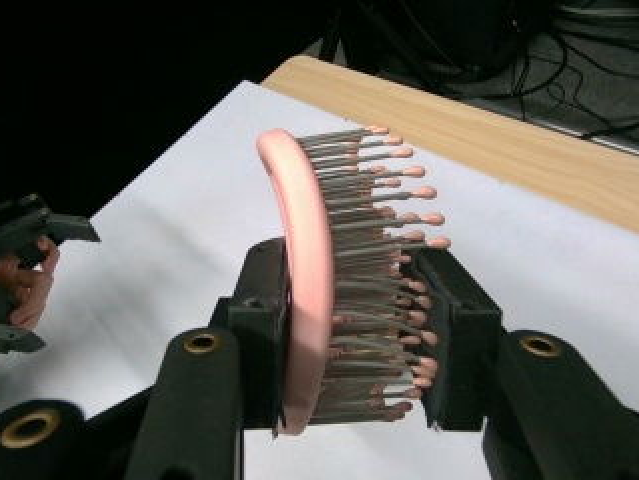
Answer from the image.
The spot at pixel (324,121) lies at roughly 53.9cm from the camera.
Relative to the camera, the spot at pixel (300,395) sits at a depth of 8.1cm.
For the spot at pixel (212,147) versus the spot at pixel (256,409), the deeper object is the spot at pixel (212,147).
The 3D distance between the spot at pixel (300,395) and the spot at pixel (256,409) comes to 1.0cm.
